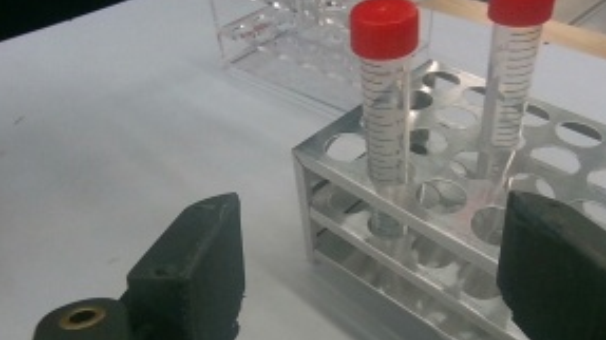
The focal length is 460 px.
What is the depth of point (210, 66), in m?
0.40
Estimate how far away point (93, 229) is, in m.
0.27
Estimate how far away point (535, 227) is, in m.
0.09
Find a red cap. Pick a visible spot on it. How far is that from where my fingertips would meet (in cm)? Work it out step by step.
Where the fingertips would meet: at (375, 256), depth ≈ 11.2 cm
Red cap: at (385, 24), depth ≈ 13.1 cm
Ahead = object depth − fingertip depth = 13.1 − 11.2 = 1.9 cm
Right of the fingertips ≈ 0.4 cm
Down from the fingertips ≈ -6.6 cm
Total distance = √(ahead² + right² + down²) = √(1.9² + 0.4² + (-6.6)²) = 6.9 cm
